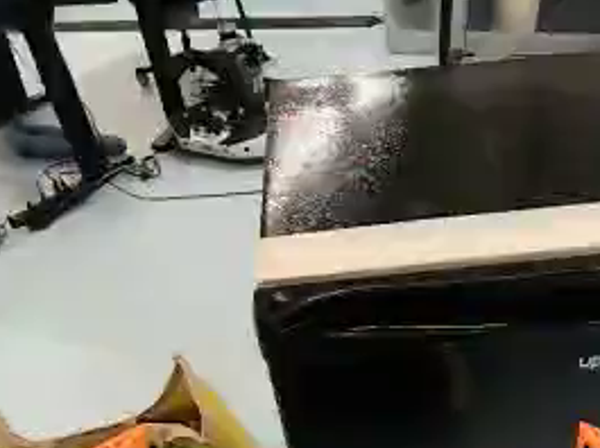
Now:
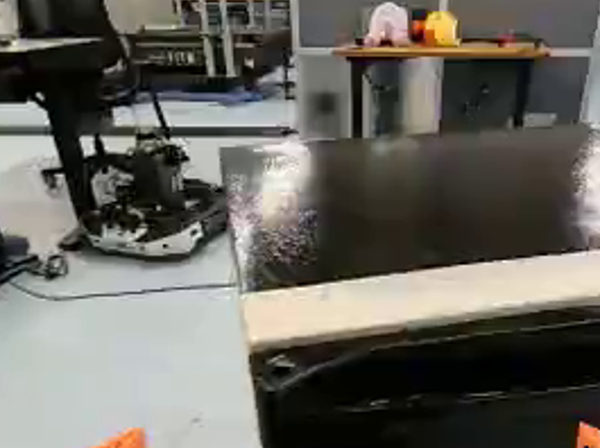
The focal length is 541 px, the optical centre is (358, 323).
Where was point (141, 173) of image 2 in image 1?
[224, 73]
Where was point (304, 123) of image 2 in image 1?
[392, 11]
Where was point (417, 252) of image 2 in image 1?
[413, 202]
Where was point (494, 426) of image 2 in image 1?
[446, 352]
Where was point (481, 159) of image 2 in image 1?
[509, 98]
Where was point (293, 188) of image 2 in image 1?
[326, 132]
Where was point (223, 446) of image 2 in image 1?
hidden
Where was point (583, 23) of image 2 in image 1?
out of view
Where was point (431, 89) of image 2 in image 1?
out of view
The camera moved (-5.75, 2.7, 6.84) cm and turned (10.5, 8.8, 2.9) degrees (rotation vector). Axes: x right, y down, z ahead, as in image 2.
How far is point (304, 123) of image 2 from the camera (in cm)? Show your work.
Same point in image 1: (392, 11)
Lens distortion: small
Without the rotation = (392, 11) rotated by (-10.5, -8.8, -2.9) degrees = (297, 132)
Shift in y = 132 - 123 = 9 px, too small to triangulate
Estimated depth ≈ 339.5 cm
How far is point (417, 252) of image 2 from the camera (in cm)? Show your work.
Same point in image 1: (413, 202)
Lens distortion: small
Without the rotation = (413, 202) rotated by (-10.5, -8.8, -2.9) degrees = (326, 303)
Shift in x = 326 - 417 = -91 px
Pixels from centre = 326 - 358 = -32 px
Depth = (focal length · move right - pixels from centre · move ahead) / shift = (541 · (-5.75) - (-32) · 6.84) / (-91) = (-3110.75 - (-218.88)) / (-91) = -2891.87 / (-91) = 31.8 cm
